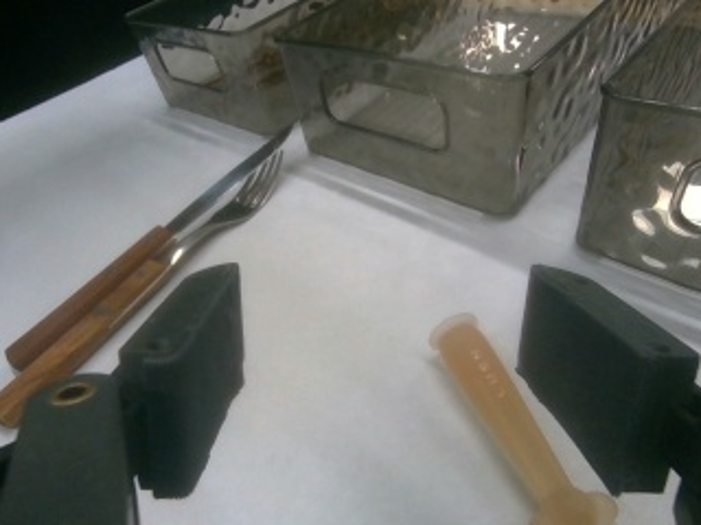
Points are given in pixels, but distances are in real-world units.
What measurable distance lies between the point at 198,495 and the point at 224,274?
0.385 feet

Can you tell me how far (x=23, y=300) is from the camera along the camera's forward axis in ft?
0.87

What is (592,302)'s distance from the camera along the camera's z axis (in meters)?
0.08

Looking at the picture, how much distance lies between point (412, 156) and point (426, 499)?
167mm

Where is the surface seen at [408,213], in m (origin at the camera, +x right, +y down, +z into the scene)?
(0.032, -0.027, 0.262)

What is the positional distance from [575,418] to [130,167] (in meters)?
0.35

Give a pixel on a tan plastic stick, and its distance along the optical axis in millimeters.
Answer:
[504,412], 162 millimeters

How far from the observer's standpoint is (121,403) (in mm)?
65

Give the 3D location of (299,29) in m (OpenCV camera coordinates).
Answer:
(-0.031, -0.139, 0.282)

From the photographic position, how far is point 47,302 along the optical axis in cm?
26.0

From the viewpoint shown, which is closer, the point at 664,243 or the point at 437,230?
the point at 664,243

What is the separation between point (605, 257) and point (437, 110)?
0.10 meters

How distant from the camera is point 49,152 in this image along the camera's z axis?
0.39m

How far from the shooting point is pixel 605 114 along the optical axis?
0.568ft

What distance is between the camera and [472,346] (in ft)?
0.58

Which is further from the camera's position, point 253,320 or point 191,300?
point 253,320

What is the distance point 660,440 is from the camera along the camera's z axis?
7.2 cm

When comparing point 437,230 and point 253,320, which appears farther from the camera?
point 437,230
